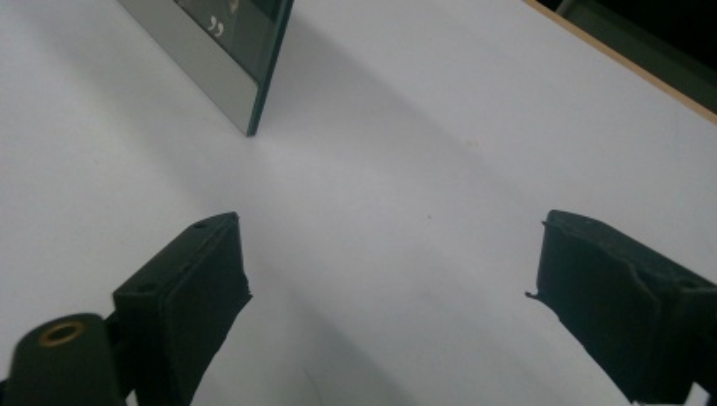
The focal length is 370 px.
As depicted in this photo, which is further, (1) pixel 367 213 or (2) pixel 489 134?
(2) pixel 489 134

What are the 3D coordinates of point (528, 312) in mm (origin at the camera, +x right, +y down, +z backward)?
(76, 49, -163)

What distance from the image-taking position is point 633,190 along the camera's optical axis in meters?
0.241

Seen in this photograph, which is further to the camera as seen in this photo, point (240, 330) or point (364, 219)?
point (364, 219)

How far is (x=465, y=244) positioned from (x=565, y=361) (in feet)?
0.207

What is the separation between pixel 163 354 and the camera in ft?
0.200

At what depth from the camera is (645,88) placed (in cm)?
34.5

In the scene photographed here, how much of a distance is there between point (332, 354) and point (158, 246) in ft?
0.246

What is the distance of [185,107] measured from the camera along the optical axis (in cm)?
17.6

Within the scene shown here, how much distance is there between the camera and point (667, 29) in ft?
4.366

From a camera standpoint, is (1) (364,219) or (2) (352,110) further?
(2) (352,110)

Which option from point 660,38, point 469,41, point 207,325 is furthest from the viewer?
point 660,38

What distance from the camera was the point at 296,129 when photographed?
0.188 metres

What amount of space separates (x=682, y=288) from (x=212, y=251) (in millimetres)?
85

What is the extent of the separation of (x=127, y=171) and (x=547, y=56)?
0.338 meters

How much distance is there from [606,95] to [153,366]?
0.372m

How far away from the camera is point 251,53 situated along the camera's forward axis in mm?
153

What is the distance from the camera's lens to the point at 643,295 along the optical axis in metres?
0.065

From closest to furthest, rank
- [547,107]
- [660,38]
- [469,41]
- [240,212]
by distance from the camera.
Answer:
[240,212]
[547,107]
[469,41]
[660,38]

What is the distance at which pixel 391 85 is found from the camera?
0.767 ft

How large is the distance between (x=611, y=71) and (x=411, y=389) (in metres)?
0.363

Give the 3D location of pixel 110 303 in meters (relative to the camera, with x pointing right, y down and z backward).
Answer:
(-0.081, 0.033, -0.120)

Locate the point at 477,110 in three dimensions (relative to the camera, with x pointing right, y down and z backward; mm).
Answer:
(80, -61, -244)
